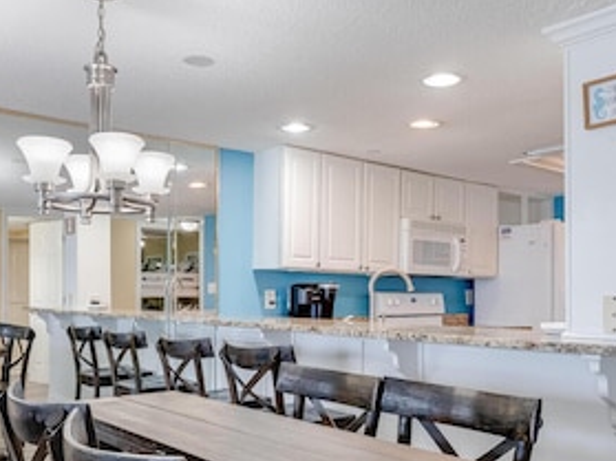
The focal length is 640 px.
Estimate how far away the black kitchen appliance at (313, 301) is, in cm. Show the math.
Opposite edges: (289, 300), (336, 300)
Physical size ≈ 35.2 cm
Size in the image = 336 - 289 = 47 px
Distance from the camera = focal length * physical size / size in the image = 640 * 35.2 / 47 = 479.3 cm
